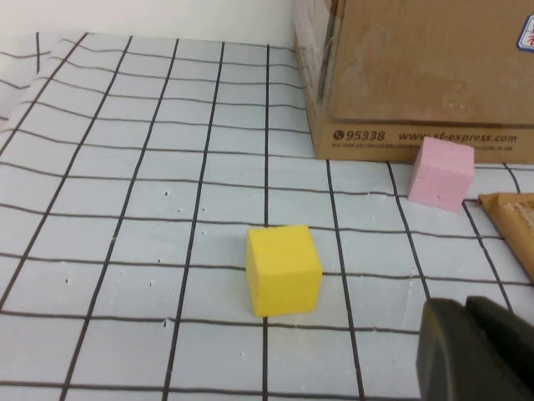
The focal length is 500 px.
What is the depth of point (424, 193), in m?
0.379
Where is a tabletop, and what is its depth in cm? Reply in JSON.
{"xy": [126, 210], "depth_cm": 36.2}
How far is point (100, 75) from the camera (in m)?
0.511
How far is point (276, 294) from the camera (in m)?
0.286
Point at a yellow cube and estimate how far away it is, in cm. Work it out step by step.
Location: (284, 269)
Edge pixels: (279, 227), (288, 313)
Size in pixels = √((288 - 279)² + (313 - 227)²) = 86 px
Real size ≈ 5.1 cm
Depth = focal length × real size / size in pixels = 500 × 5.1 / 86 = 29.7 cm
